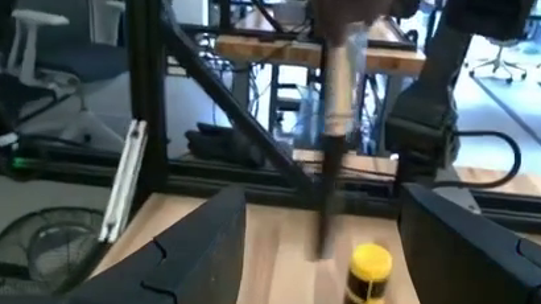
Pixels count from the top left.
The gripper must shift which way to line up with the yellow tube at (368, 283), left or right?
Right
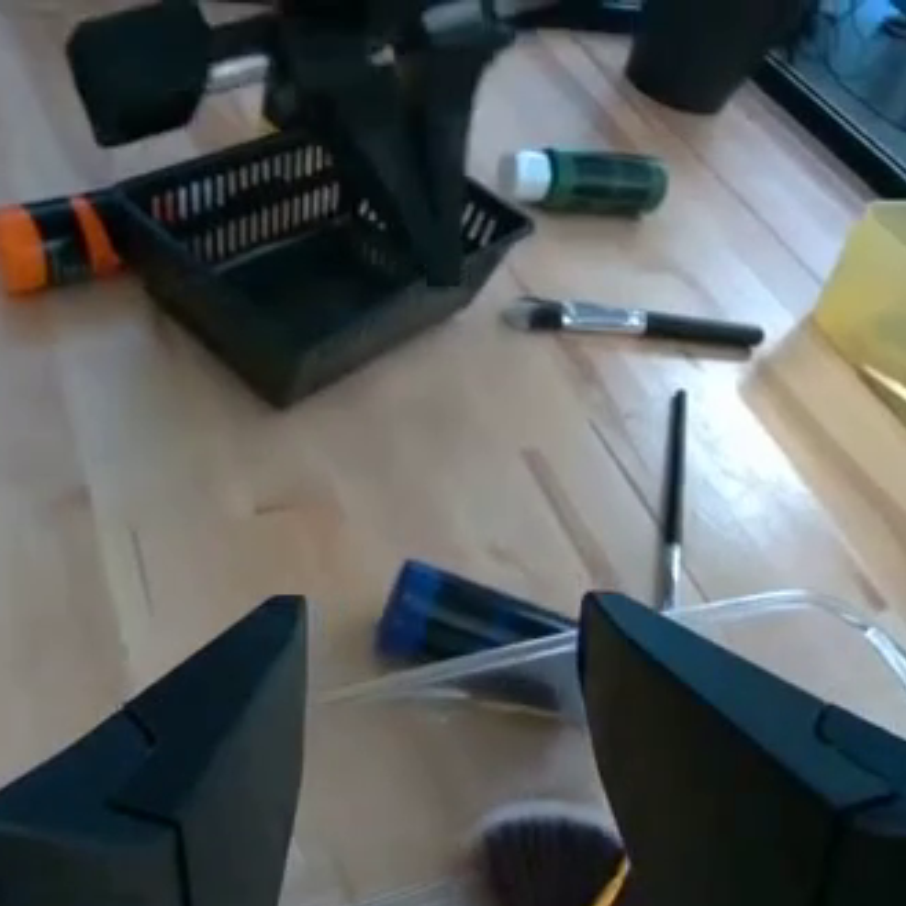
The gripper must shift which way to line up with the black basket at (304, 260), left or right?
Left
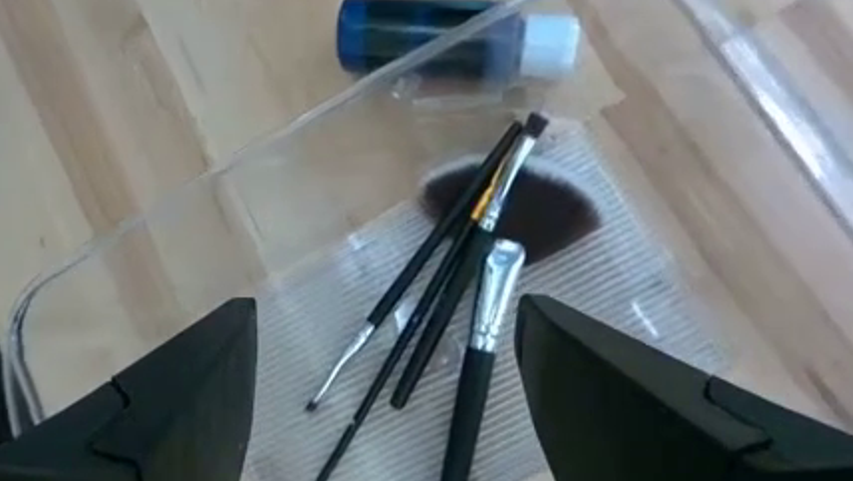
The gripper must shift which way to line up with the thin paintbrushes at (429, 298), left or right?
Right
